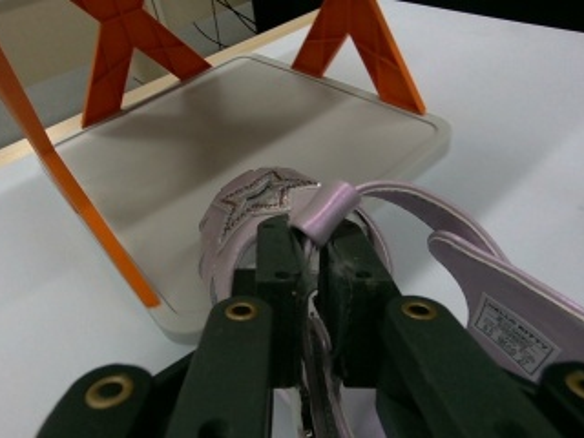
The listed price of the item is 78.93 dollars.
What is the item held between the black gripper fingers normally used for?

Wearing on the foot

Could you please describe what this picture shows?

A black gripper holds a pale purple strapped sandal with a star decoration over a white table, beside a light grey board with orange supports.

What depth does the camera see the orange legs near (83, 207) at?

Approximately 0.191 m.

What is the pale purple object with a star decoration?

It is a sandal.

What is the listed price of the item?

78.93 dollars

